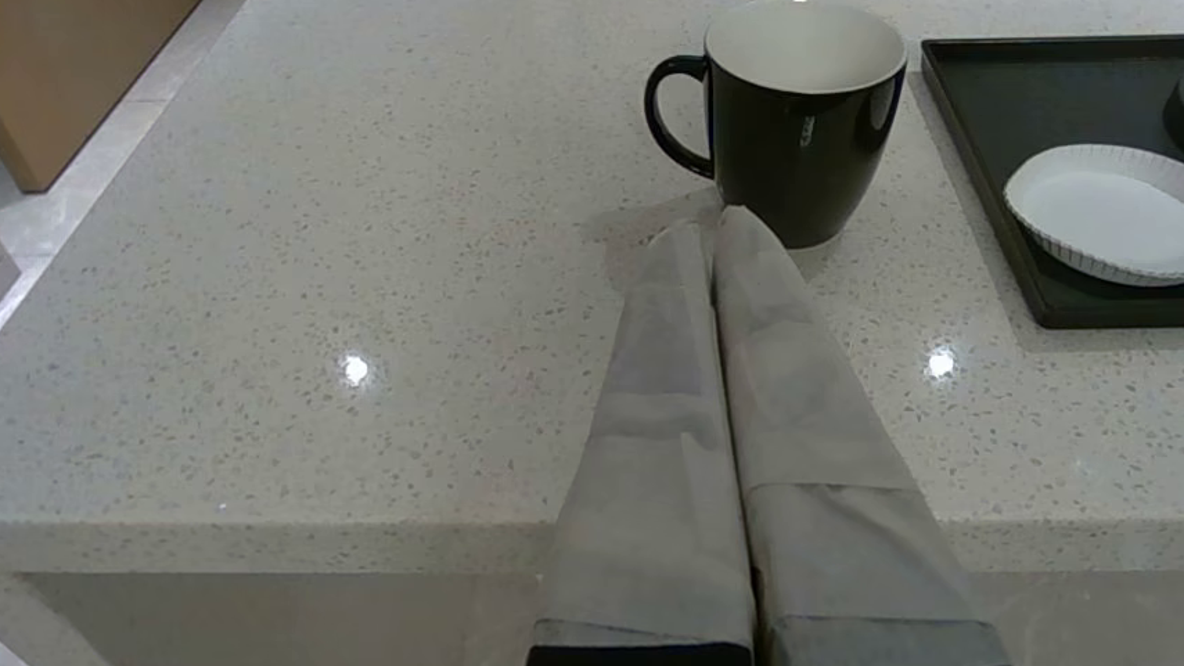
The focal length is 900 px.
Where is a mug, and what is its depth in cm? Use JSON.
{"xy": [799, 117], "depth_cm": 38.3}
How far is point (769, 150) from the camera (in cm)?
40.0
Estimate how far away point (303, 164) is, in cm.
51.8
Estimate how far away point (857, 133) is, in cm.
39.6
